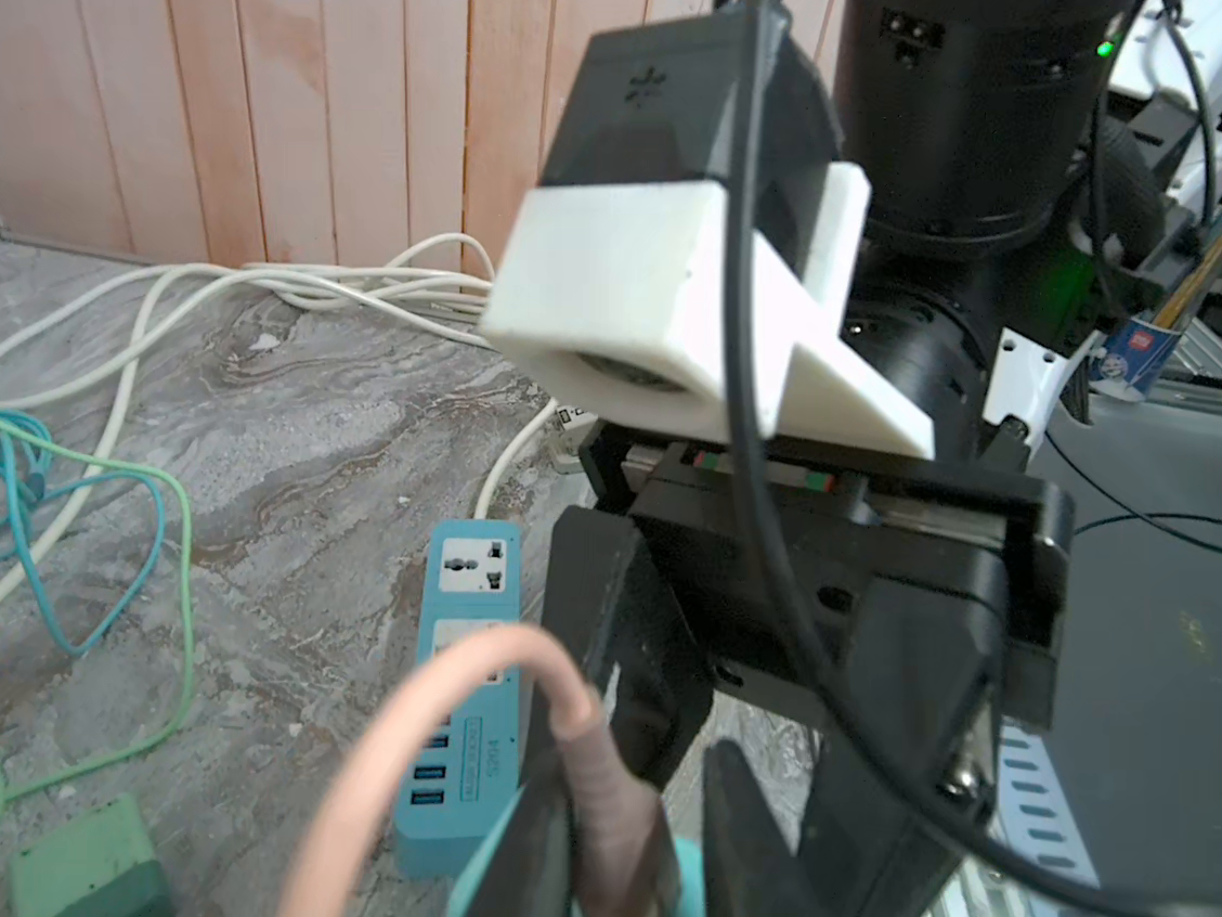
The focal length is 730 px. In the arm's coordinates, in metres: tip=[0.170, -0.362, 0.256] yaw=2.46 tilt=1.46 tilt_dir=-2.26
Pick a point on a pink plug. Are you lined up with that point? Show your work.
Pink plug: at (608, 819)
Going straight down, the gripper lands at: (641, 771)
Gap right in the picture ≈ -0.004 m
Gap up in the picture ≈ -0.009 m
Picture right, in the arm's axes = (cos(yaw), sin(yaw)) = (cos(2.46), sin(2.46)) = (-0.777, 0.630)
Picture up, in the arm's axes = (-sin(yaw), cos(yaw)) = (-0.630, -0.777)
Move = gap right · picture right + gap up · picture up = -0.004 · (-0.777, 0.630) + (-0.009) · (-0.630, -0.777) = (0.009, 0.004) m
Target = tip + move = (0.170, -0.362) + (0.009, 0.004) = (0.179, -0.358) m
Distance to move = √(0.009² + 0.004²) = 0.010 m
Lined up (within 0.02 m)? 0.010 < 0.02, so yes
